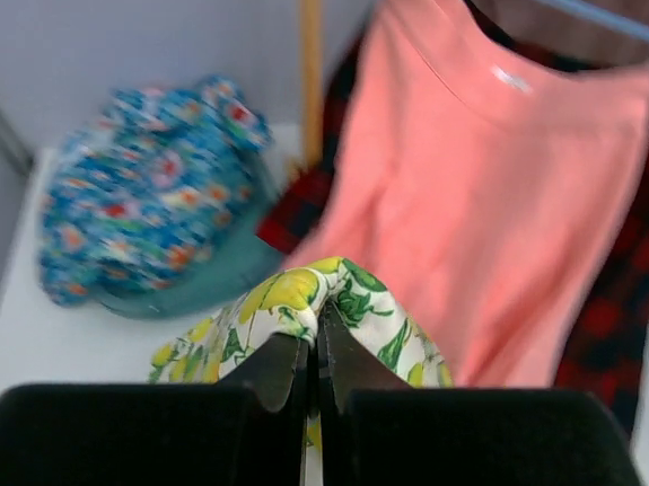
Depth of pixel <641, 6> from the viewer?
376 millimeters.
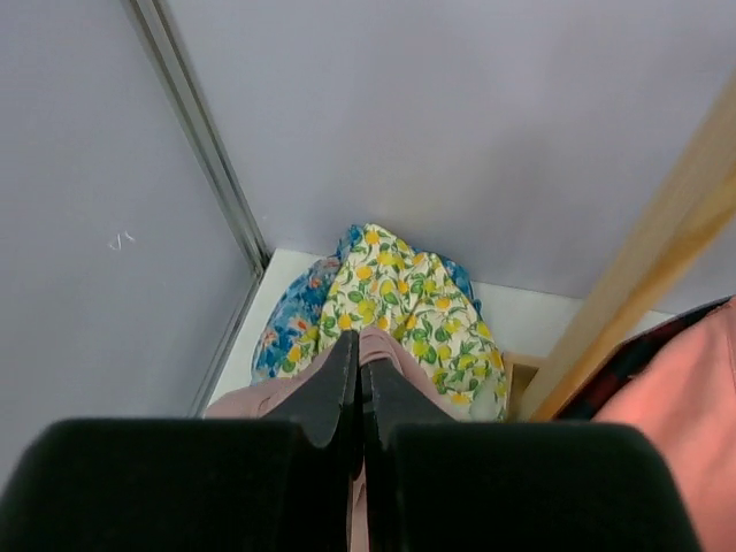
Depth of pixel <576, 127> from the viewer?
471 millimeters.
